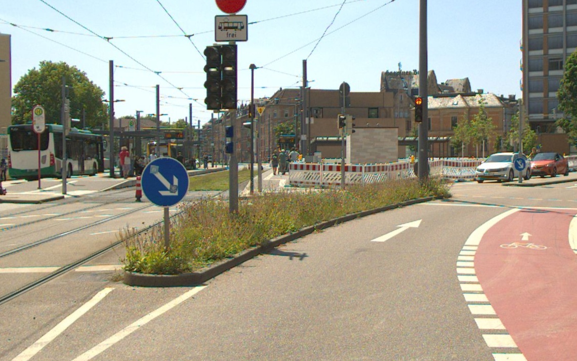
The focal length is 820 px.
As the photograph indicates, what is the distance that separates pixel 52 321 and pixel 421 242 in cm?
808

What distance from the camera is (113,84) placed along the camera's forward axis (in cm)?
5277

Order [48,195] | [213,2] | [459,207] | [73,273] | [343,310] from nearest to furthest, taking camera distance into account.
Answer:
[343,310]
[73,273]
[213,2]
[459,207]
[48,195]

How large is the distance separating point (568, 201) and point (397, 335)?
2059cm

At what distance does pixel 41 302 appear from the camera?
891cm

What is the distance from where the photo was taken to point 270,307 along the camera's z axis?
27.5ft

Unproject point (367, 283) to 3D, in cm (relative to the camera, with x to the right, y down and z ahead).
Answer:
(96, 119, 993)

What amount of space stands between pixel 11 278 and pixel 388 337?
18.8 feet

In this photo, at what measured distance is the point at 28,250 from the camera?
1405cm

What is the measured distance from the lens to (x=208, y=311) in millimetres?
8342

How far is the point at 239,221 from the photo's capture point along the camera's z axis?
12.2 meters

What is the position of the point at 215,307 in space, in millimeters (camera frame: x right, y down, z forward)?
(-736, 1235, 8491)

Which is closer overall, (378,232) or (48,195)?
(378,232)

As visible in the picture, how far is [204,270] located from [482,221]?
1029 cm

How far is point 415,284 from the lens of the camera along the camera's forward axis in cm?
984

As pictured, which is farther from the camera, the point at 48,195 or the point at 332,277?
the point at 48,195

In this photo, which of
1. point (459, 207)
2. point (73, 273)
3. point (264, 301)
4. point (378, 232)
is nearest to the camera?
point (264, 301)

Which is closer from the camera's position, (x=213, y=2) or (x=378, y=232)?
(x=213, y=2)

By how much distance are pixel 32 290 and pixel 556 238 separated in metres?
9.73

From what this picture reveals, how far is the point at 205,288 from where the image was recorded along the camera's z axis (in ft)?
31.4

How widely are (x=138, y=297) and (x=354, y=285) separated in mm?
2499

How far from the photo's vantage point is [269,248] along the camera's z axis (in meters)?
13.0

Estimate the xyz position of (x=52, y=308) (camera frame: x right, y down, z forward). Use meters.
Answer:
(-2.36, 1.22, 8.52)
